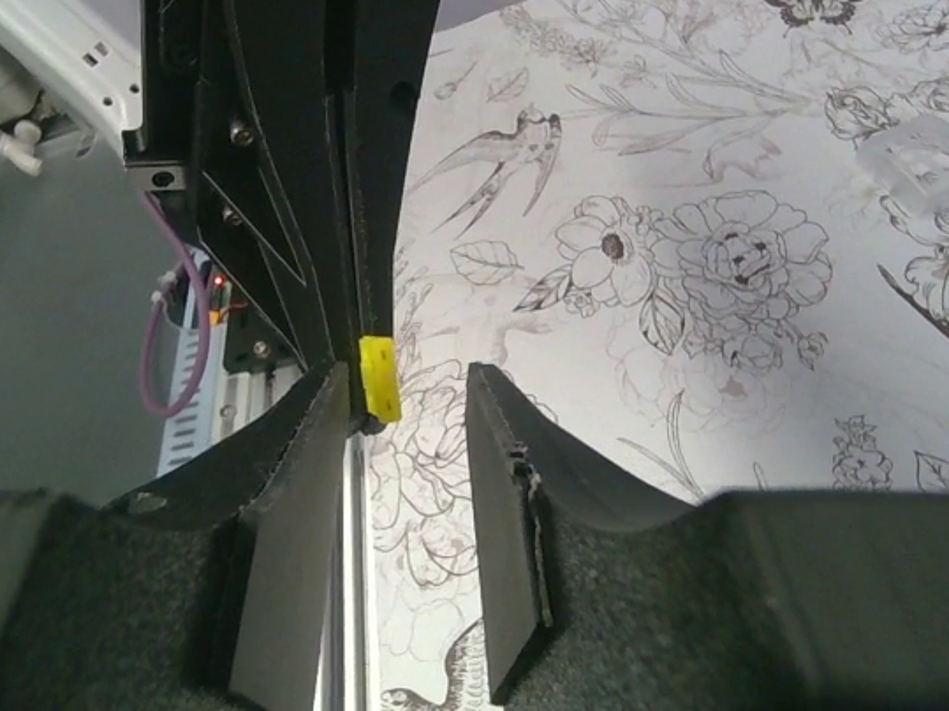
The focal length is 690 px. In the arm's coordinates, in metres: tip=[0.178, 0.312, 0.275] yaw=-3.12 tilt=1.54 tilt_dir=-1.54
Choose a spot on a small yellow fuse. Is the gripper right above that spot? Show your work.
Small yellow fuse: at (377, 349)
Spot straight below the gripper: (556, 638)
Error right in the image ≈ -0.006 m
Error up in the image ≈ 0.013 m
Image right, in the arm's axes = (cos(yaw), sin(yaw)) = (cos(-3.12), sin(-3.12)) = (-1.000, -0.022)
Image up, in the arm's axes = (-sin(yaw), cos(yaw)) = (0.022, -1.000)
Move = error right × image right + error up × image up = -0.006 × (-1.000, -0.022) + 0.013 × (0.022, -1.000) = (0.006, -0.013) m
New position = tip + move = (0.178, 0.312) + (0.006, -0.013) = (0.184, 0.299) m
Length of the move = √(0.006² + (-0.013)²) = 0.014 m
Lined up (within 0.02 m)? 0.014 < 0.02, so yes
